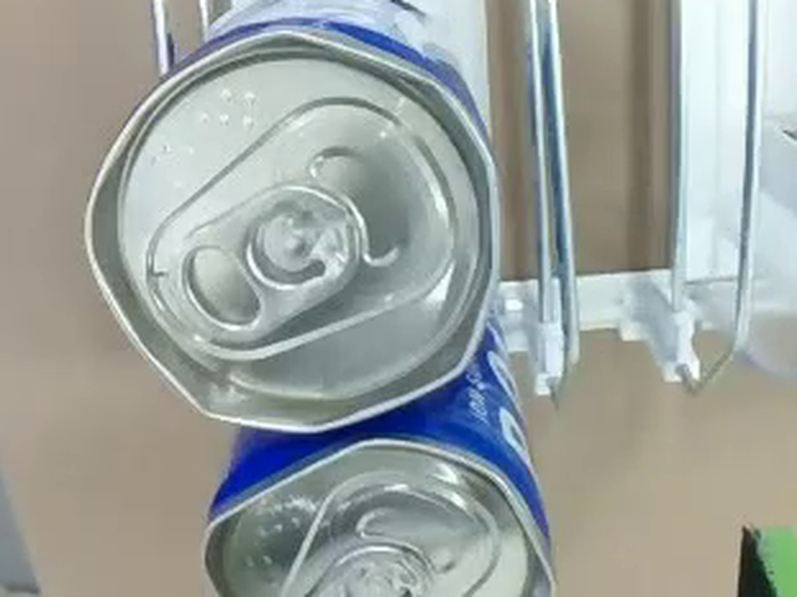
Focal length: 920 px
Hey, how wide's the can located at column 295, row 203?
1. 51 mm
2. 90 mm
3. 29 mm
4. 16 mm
1
